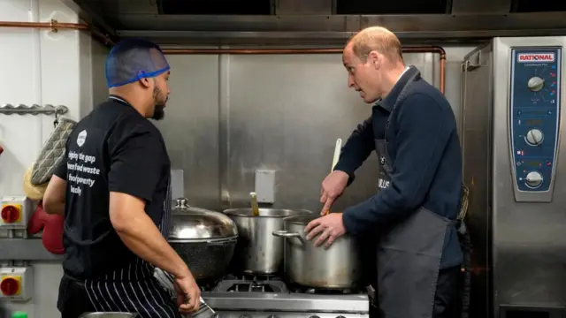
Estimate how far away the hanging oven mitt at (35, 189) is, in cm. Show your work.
Edges: (32, 164), (32, 199)
Physical span ≈ 12.3 cm
Apparent span = 199 - 164 = 35 px
Focal length ≈ 510 px
Distance from the camera = focal length × physical span / apparent span = 510 × 12.3 / 35 = 179.2 cm
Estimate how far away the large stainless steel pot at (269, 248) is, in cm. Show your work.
Edges: (223, 212), (310, 212)
Physical span ≈ 30.4 cm
Apparent span = 310 - 223 = 87 px
Distance from the camera = focal length × physical span / apparent span = 510 × 30.4 / 87 = 178.2 cm
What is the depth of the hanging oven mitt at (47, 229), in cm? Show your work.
Edges: (40, 202), (62, 254)
Physical span ≈ 19.3 cm
Apparent span = √((62 - 40)² + (254 - 202)²) = 56 px
Distance from the camera = focal length × physical span / apparent span = 510 × 19.3 / 56 = 175.8 cm
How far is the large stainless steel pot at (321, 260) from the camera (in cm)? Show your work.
Edges: (284, 252), (360, 252)
Physical span ≈ 23.6 cm
Apparent span = 360 - 284 = 76 px
Distance from the camera = focal length × physical span / apparent span = 510 × 23.6 / 76 = 158.4 cm
